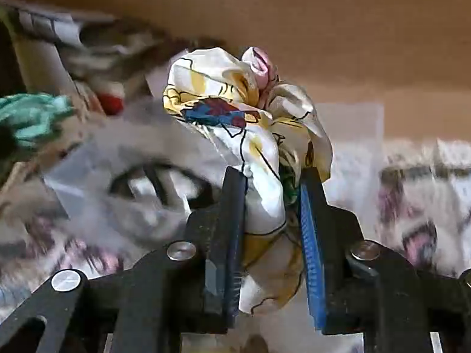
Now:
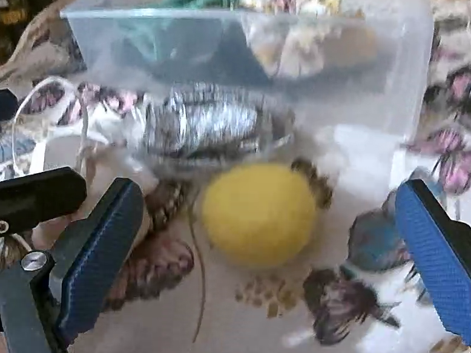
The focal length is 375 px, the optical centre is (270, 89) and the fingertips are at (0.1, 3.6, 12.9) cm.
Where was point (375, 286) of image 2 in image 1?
out of view
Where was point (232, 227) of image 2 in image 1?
out of view
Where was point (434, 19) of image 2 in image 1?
[399, 168]
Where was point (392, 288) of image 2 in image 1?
out of view
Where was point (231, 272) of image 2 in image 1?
out of view
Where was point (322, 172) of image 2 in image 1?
[272, 349]
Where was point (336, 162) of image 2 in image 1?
[287, 338]
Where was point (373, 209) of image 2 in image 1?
out of view
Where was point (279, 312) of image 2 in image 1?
out of view
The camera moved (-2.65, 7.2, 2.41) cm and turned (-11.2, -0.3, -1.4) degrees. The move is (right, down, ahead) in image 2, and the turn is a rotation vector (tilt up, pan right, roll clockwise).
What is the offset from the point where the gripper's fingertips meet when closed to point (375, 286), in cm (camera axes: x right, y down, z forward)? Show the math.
Match in image 1: out of view, so can't triangulate
Depth ≈ 12.8 cm
Right of the camera ≈ 4.1 cm
Down from the camera ≈ 7.7 cm
Offset = (right, down, depth) - fingertips = (4.1, 7.7, 12.8) - (0.1, 3.6, 12.9) = (4.0, 4.1, -0.1) cm
Would the fingertips close on that exact spot? no
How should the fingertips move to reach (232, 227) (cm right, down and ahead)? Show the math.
Match in image 1: out of view, so can't triangulate
Depth ≈ 12.8 cm
Right of the camera ≈ -1.3 cm
Down from the camera ≈ 5.0 cm
Offset = (right, down, depth) - fingertips = (-1.3, 5.0, 12.8) - (0.1, 3.6, 12.9) = (-1.4, 1.4, -0.1) cm
Would the fingertips close on that exact spot? maybe
